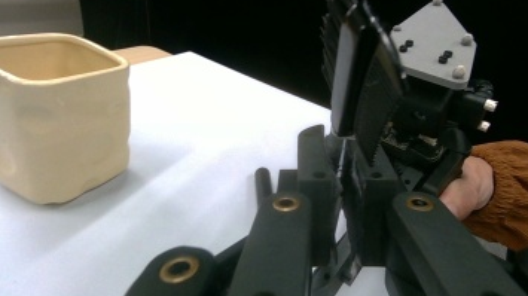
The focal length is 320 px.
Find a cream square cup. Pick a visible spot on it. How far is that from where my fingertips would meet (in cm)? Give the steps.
Where the fingertips would meet: at (331, 154), depth ≈ 11.4 cm
Cream square cup: at (58, 92), depth ≈ 20.7 cm
Forward = object depth - fingertip depth = 20.7 - 11.4 = 9.3 cm
Right of the fingertips ≈ -16.8 cm
Down from the fingertips ≈ -3.3 cm
Total distance = sqrt(forward^2 + right^2 + down^2) = sqrt(9.3^2 + (-16.8)^2 + (-3.3)^2) = 19.5 cm
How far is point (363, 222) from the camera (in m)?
0.078
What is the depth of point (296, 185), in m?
0.086
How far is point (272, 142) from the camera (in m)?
0.418
